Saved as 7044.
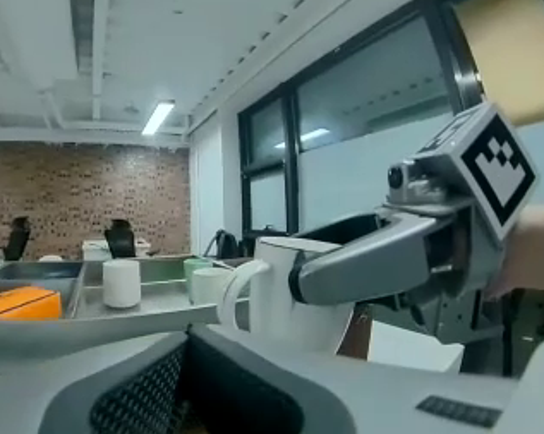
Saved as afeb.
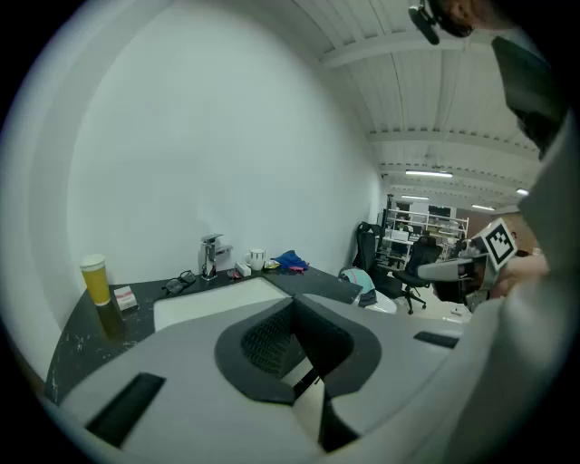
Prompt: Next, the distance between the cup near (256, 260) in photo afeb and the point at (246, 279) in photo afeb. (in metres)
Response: approx. 0.10m

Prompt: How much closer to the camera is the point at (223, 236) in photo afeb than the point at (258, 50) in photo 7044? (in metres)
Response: 1.92m

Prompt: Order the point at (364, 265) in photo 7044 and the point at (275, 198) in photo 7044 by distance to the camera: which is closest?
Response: the point at (364, 265) in photo 7044

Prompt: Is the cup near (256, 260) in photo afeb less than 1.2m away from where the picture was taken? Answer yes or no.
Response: yes

